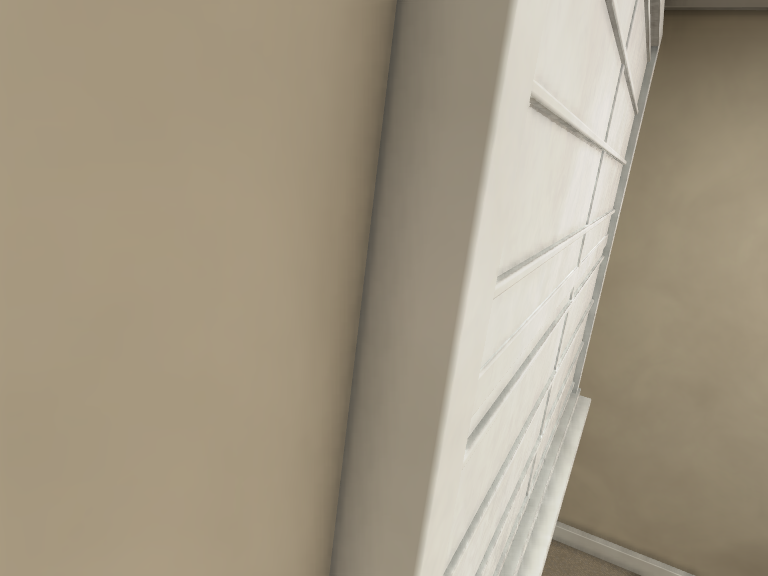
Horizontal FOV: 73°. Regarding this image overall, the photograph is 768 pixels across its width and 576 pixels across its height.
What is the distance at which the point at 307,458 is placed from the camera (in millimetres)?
357

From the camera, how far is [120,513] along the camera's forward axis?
22.0 centimetres

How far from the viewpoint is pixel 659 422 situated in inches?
99.87

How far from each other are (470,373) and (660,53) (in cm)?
244.9

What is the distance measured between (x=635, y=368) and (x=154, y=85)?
107.53 inches

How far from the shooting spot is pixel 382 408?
384 mm

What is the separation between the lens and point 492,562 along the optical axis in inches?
40.85

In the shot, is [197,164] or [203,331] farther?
[203,331]

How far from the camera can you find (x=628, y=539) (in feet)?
8.862

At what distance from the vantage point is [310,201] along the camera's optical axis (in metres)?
0.292

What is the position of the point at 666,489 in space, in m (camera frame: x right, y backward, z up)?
(1.389, -2.575, -0.991)

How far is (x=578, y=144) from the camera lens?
2.659ft

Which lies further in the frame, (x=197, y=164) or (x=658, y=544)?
(x=658, y=544)

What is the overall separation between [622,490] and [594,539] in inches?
12.51

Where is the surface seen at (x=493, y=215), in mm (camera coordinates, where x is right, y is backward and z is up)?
(74, -354, 49)

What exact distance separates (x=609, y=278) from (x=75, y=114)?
2.641m

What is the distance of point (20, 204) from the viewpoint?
6.20 inches

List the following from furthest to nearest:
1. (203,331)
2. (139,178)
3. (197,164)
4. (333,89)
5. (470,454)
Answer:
(470,454) → (333,89) → (203,331) → (197,164) → (139,178)

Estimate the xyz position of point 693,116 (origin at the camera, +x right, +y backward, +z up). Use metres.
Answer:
(1.337, -2.262, 0.741)

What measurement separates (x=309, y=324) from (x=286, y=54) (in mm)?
151

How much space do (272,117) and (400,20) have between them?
13.4cm

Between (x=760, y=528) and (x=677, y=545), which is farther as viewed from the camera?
(x=677, y=545)

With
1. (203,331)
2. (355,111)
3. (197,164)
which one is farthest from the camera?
(355,111)
